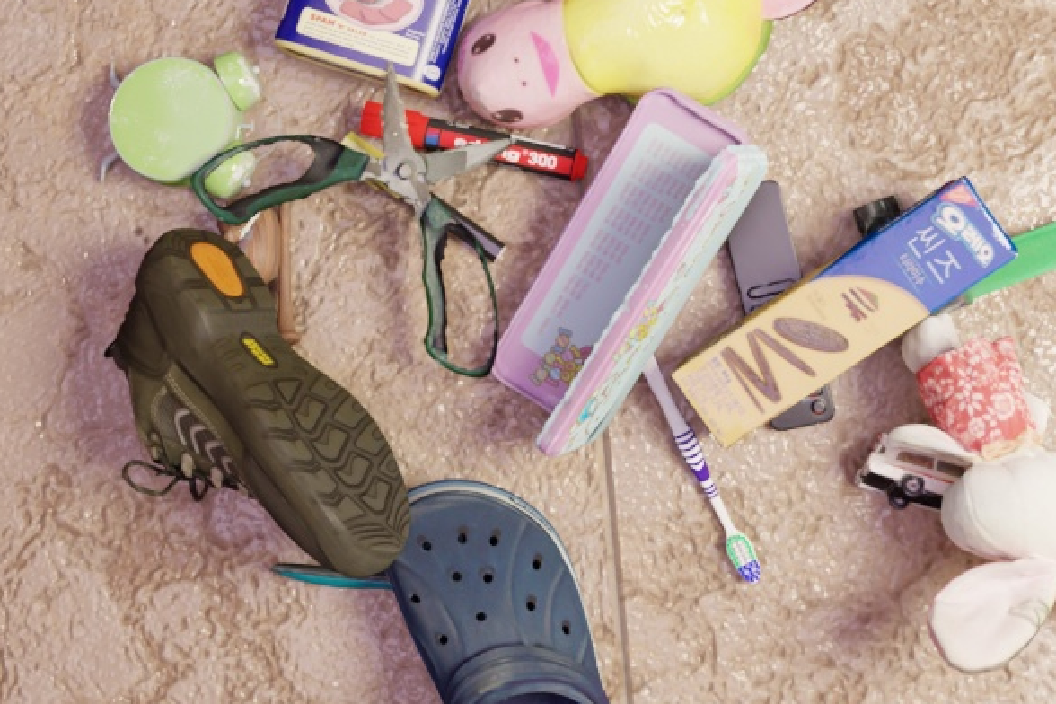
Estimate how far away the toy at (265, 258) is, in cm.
103.8
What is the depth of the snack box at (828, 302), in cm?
96.6
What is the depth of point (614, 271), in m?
0.913
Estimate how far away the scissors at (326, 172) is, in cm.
100.8
